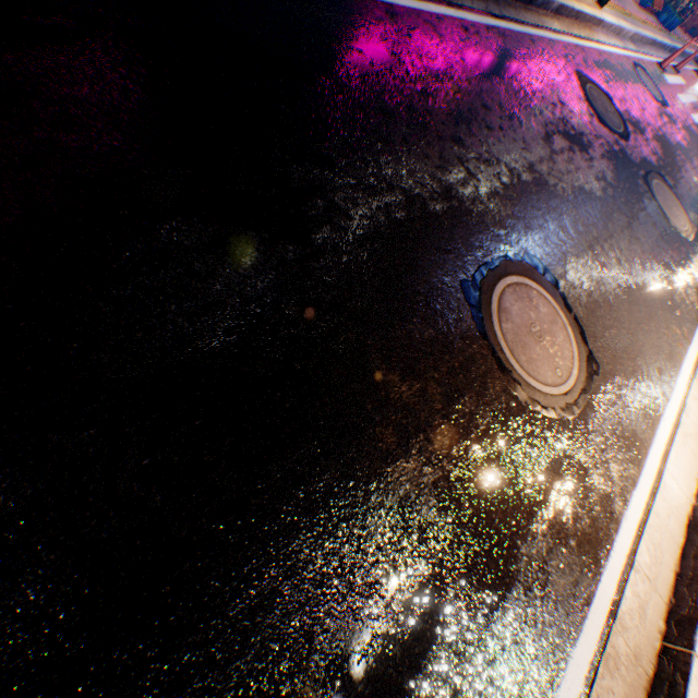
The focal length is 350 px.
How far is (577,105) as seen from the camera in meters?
5.54

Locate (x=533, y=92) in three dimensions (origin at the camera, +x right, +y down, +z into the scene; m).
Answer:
(2.54, -3.52, 4.79)

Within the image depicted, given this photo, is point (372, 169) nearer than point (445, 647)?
No

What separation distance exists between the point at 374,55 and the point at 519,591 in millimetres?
4245

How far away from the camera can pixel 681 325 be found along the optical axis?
450 cm

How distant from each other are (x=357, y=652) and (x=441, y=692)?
0.48 metres

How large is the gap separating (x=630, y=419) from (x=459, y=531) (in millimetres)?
2331

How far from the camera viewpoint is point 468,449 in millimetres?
2135

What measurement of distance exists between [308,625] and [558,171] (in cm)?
515

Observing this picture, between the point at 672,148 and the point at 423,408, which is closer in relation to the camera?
the point at 423,408

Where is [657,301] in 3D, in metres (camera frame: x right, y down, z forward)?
(3.87, -0.60, 4.39)

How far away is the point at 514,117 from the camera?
13.7 feet

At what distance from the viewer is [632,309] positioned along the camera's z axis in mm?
3953

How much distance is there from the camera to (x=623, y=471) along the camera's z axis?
9.28 feet

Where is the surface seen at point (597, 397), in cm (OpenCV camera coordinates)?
(214, 42, 301)

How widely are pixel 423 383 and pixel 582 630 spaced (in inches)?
69.0

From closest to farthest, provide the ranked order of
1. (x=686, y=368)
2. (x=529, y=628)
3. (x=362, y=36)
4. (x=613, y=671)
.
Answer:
1. (x=529, y=628)
2. (x=613, y=671)
3. (x=362, y=36)
4. (x=686, y=368)

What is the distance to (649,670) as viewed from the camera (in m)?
2.21

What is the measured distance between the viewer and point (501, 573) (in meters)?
1.95

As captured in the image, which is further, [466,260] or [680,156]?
[680,156]

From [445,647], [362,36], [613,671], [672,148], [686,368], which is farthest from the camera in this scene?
[672,148]

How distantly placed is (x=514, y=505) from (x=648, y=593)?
1352mm

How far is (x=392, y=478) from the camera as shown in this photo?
1826mm
